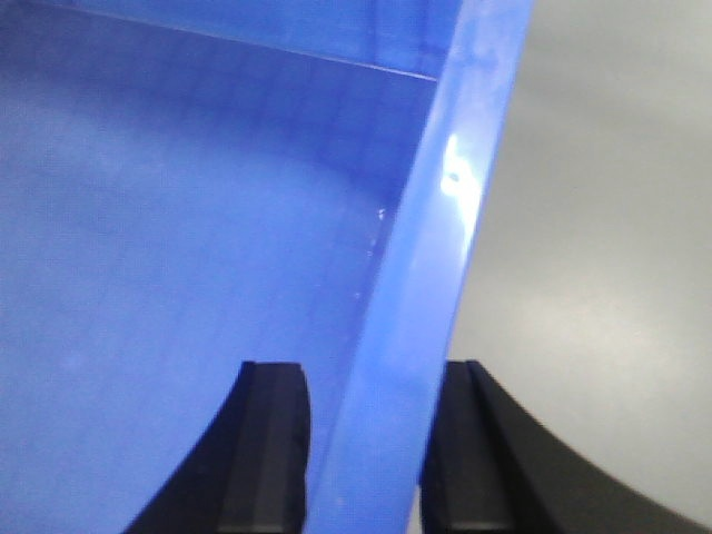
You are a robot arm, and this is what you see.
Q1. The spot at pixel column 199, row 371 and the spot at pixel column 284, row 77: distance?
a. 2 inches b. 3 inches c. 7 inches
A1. c

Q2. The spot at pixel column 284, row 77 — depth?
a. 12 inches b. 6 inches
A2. a

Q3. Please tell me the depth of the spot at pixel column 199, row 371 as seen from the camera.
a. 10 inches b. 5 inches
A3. a

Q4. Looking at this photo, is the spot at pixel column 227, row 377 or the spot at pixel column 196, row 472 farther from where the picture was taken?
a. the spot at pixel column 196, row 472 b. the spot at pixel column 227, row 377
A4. b

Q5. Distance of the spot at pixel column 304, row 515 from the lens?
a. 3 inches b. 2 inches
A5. a

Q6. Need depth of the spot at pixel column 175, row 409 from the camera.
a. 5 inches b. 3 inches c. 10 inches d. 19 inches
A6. c

